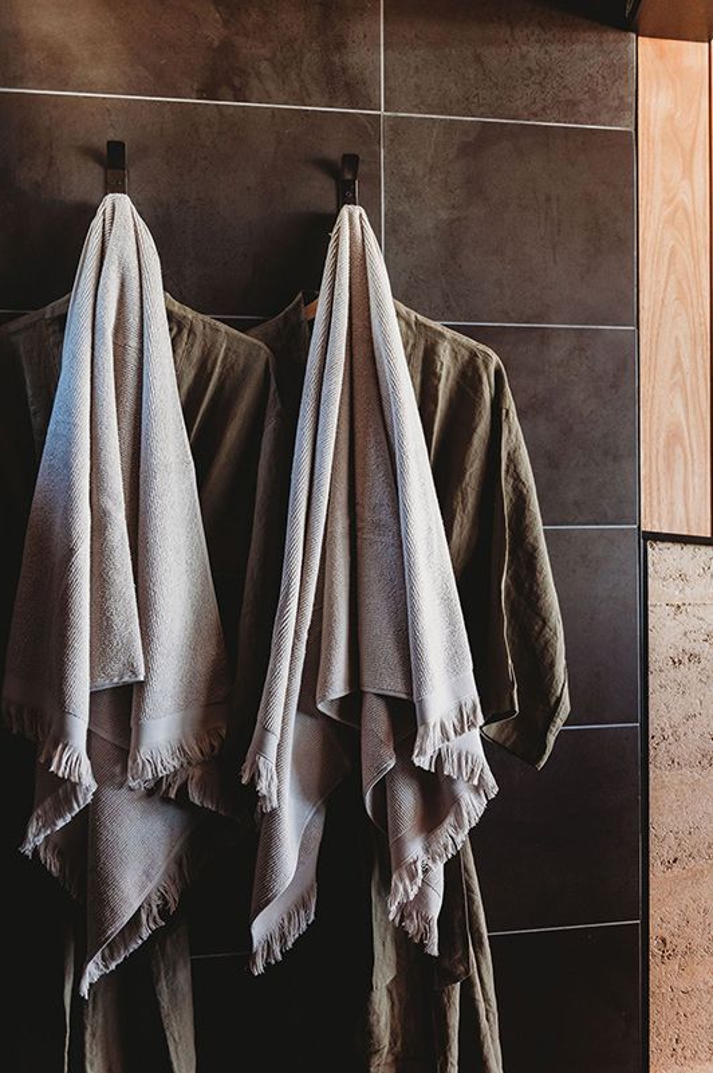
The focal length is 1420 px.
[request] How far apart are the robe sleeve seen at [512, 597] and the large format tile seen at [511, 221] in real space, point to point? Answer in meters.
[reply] About 0.556 m.
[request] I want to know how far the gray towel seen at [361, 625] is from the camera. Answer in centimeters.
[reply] I'd say 172.7 cm.
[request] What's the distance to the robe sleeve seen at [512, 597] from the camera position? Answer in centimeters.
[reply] The depth is 184.9 cm.
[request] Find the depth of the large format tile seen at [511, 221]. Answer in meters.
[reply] 2.025 m from the camera.
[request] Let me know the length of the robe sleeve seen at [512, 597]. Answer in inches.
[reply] Maybe 20.8 in.
